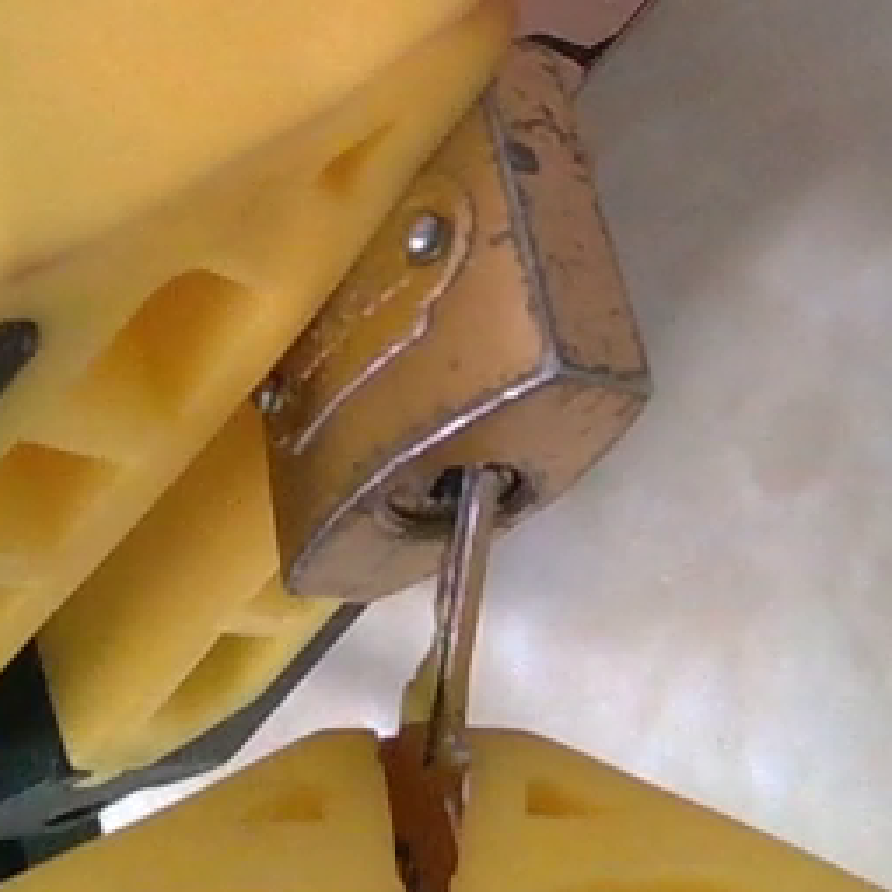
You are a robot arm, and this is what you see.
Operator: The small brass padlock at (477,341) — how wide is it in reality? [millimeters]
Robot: Around 19 millimeters, I'd say.
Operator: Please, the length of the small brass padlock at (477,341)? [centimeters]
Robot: Around 3.2 centimeters, longest side.
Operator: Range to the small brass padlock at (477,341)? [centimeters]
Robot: The small brass padlock at (477,341) sits about 8.2 centimeters away.
